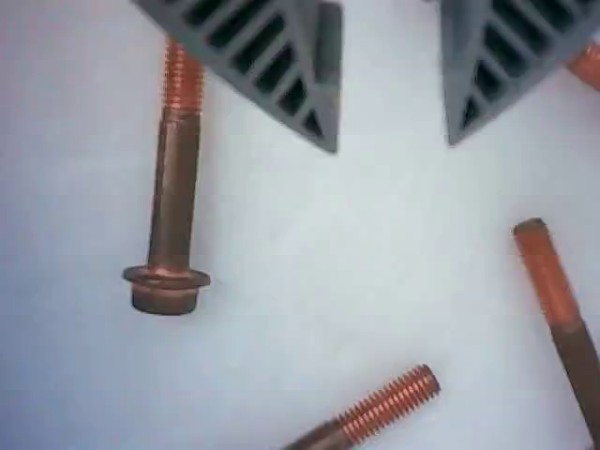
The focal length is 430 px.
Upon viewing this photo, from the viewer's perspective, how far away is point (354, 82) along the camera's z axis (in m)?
0.238

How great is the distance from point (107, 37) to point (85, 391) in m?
0.201

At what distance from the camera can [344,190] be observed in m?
0.236

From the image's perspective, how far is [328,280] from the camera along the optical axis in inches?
9.17

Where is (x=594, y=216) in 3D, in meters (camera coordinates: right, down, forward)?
(0.161, -0.002, 0.226)

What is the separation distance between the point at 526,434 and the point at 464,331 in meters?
0.061

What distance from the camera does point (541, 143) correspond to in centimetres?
23.0

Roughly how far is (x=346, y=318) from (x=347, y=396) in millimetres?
41

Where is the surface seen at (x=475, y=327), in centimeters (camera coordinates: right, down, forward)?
(9.8, 5.7, 22.7)

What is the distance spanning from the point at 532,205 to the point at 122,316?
230 millimetres

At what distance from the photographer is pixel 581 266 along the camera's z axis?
225 mm

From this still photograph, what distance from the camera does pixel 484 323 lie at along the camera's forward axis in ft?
0.743

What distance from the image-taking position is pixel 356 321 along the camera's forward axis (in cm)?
23.1

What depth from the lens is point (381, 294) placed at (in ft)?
0.756
